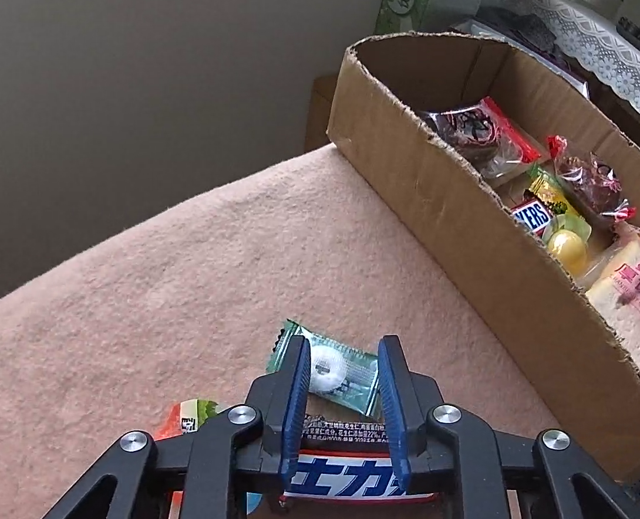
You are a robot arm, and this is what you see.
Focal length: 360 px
The depth of point (307, 68) is 67 cm.
From the viewpoint of this photo, point (377, 118) is 15 cm away.
Between point (565, 71) and point (143, 295), the one that lies farther from the camera is point (565, 71).
Looking through the camera, point (619, 467) is about 10 cm away.
From the viewpoint of this photo, point (118, 219) is 65 cm away.
The camera sees point (586, 336) at a depth of 10 cm.
A string stretched from point (619, 467) to point (586, 336) would measure 8 cm.
